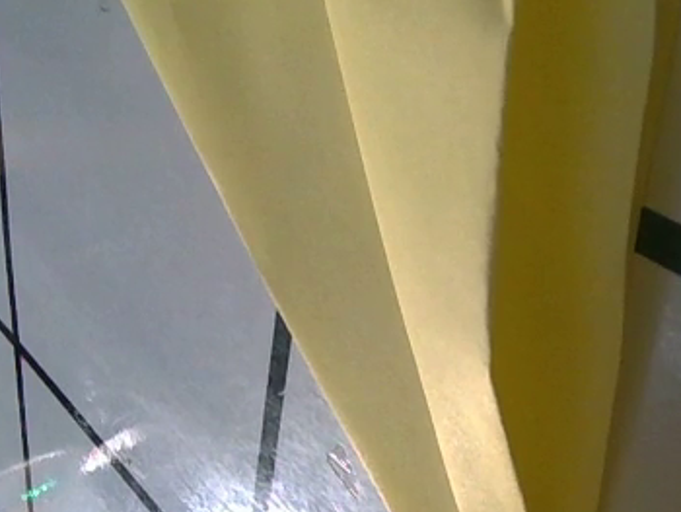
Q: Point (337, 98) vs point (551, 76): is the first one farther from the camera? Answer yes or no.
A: Yes
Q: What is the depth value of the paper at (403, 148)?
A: 80 mm
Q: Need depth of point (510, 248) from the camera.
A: 72 mm
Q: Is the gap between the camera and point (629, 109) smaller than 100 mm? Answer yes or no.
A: Yes
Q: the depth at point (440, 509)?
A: 90 mm
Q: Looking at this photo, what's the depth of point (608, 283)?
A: 66 mm
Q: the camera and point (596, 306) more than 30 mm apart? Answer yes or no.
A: Yes
